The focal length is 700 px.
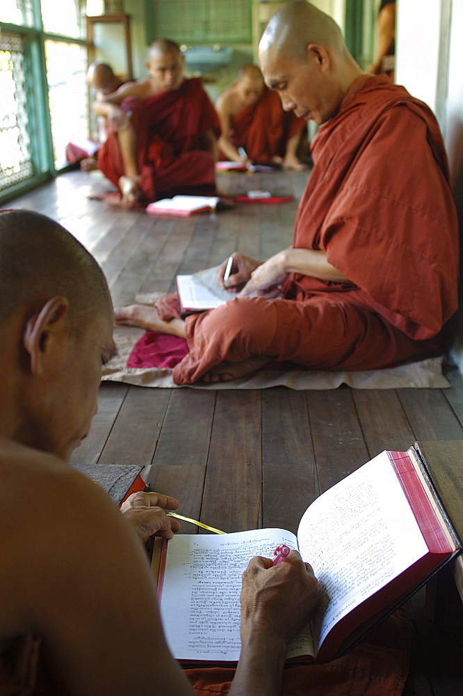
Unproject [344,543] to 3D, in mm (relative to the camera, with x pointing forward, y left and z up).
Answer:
(1144, -183, -318)

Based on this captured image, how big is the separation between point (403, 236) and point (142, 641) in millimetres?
1638

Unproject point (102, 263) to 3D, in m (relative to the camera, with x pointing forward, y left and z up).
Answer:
(3.66, 0.67, 0.44)

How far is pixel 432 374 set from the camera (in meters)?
2.21

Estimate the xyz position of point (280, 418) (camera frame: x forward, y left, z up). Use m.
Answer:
(2.02, -0.14, -0.20)

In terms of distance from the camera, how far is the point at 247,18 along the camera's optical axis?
391 inches

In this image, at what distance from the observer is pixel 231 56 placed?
32.8 feet

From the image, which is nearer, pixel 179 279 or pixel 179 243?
pixel 179 279

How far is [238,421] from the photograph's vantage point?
2.02 metres

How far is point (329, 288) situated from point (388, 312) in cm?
25

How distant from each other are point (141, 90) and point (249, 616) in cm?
507

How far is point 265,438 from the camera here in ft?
6.28

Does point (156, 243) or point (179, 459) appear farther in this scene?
point (156, 243)

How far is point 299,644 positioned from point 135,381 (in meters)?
1.31

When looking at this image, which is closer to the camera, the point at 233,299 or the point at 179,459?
the point at 179,459

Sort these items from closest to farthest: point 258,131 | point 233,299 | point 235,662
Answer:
point 235,662, point 233,299, point 258,131

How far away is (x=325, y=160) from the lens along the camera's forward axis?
7.64ft

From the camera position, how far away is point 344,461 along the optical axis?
69.9 inches

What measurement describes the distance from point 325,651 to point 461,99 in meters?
1.89

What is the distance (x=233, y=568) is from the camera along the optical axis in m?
1.24

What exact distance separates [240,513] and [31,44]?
550 centimetres

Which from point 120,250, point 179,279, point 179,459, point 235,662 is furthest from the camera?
point 120,250

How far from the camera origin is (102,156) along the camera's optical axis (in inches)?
209
